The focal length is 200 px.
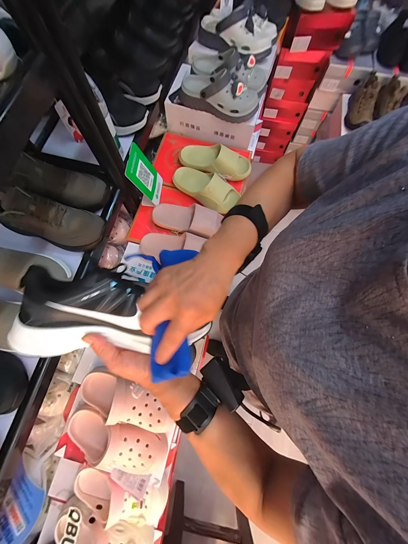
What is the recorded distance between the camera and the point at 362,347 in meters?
0.152

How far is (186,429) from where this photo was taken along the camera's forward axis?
0.274 m

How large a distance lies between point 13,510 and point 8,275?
64.2 cm

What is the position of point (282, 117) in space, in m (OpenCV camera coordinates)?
(0.480, -0.944, 1.239)

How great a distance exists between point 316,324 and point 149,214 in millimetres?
650

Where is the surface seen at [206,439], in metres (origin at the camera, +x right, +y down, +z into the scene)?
(0.003, 0.218, 0.263)

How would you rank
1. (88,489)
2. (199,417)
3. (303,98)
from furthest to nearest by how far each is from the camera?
(303,98), (88,489), (199,417)

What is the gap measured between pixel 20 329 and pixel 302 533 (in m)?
0.361

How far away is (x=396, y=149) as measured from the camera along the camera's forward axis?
6.90 inches

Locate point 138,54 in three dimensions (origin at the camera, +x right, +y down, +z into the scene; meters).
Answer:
(-0.207, -0.683, 0.637)

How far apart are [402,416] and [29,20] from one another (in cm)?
55.4

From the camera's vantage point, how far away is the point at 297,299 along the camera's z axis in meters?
0.205

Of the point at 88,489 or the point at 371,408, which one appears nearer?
the point at 371,408

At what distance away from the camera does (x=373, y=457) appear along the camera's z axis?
0.415 ft

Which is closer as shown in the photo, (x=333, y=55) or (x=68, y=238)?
(x=68, y=238)

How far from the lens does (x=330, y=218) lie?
0.672 feet

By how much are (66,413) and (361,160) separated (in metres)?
0.804

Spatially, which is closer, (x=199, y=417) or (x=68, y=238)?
(x=199, y=417)

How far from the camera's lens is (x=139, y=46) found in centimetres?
63.6

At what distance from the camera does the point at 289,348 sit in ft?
0.615

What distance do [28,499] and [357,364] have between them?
0.900 meters

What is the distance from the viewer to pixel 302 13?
2.731 ft

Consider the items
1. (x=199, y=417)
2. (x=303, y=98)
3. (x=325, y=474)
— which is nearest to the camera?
(x=325, y=474)
